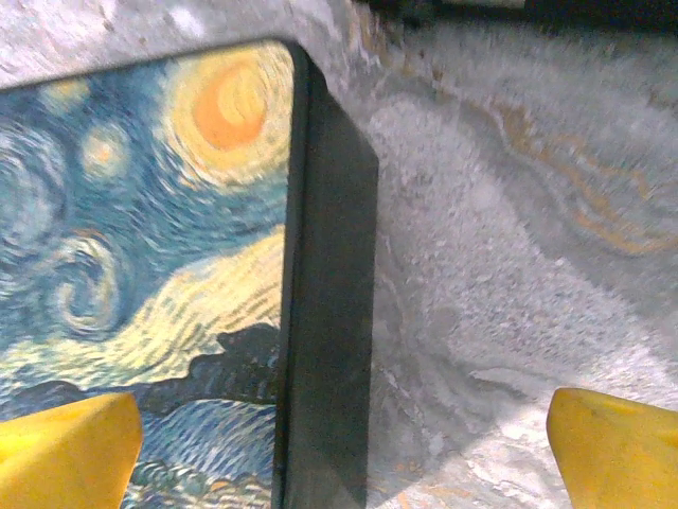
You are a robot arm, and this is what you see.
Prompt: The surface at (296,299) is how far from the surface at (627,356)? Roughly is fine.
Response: Estimated: 13cm.

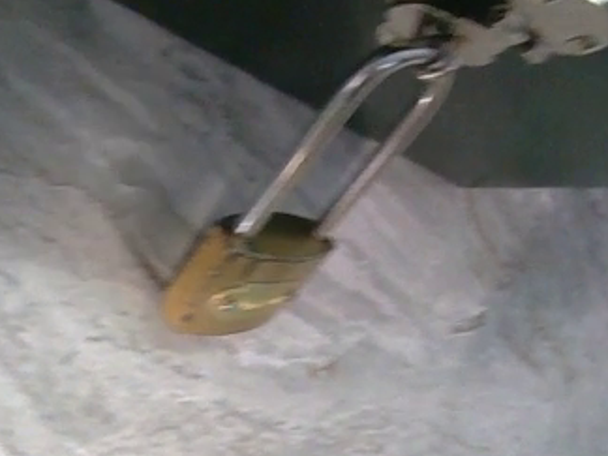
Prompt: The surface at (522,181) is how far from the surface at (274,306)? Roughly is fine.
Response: Estimated: 10cm.

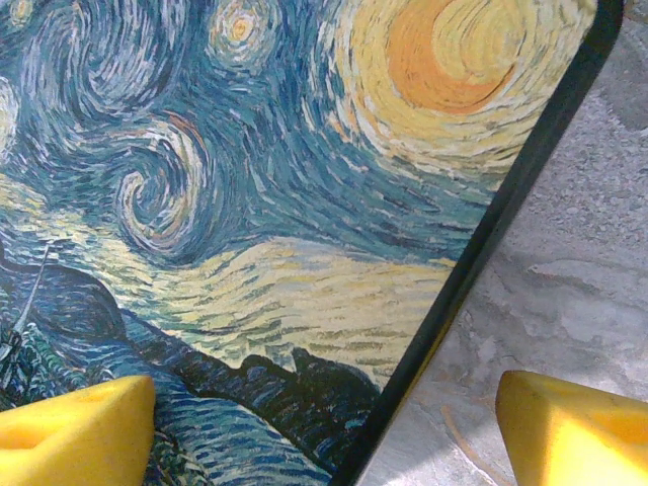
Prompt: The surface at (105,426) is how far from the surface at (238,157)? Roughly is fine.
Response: Estimated: 6cm.

